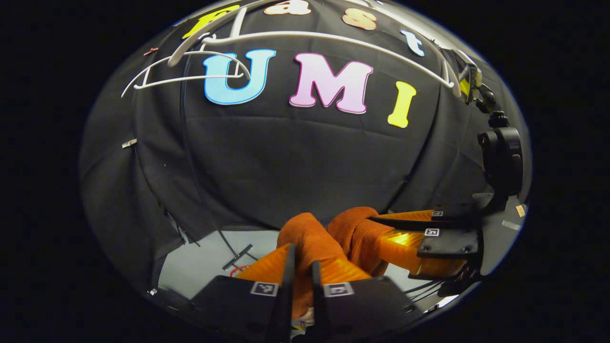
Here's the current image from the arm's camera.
Find the depth of point (232, 264).
A) 75.9 centimeters
B) 149.2 centimeters
C) 293.6 centimeters

A

What distance is point (336, 168) from the camera at?
A) 74.7 centimeters
B) 165.3 centimeters
C) 245.9 centimeters
D) 111.1 centimeters

A

What's the distance to point (371, 118) from the camera position?
A) 19.5 centimeters
B) 28.4 centimeters
C) 60.3 centimeters
D) 41.4 centimeters

C

Could you check which is nearer to the camera, point (285, 264) or point (177, 140)?
A) point (285, 264)
B) point (177, 140)

A

Who is nearer to the camera, point (331, 83) or point (328, 262)?
A) point (331, 83)
B) point (328, 262)

B

Calculate the distance from point (331, 83) to point (232, 264).
A) 217.4 centimeters
B) 125.9 centimeters

B

